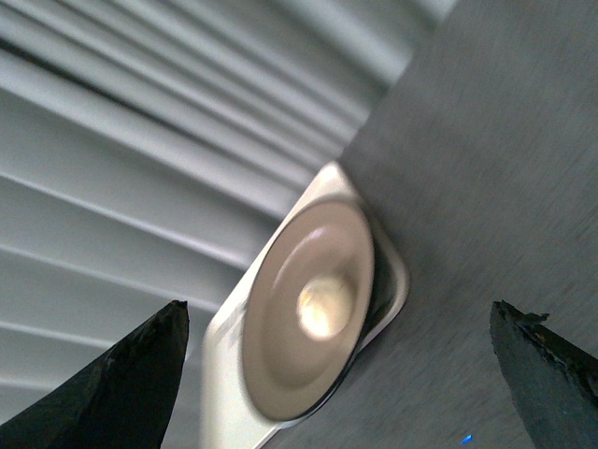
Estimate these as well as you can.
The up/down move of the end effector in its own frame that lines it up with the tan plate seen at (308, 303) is 15 cm down.
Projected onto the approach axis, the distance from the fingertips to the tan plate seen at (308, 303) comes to 18 cm.
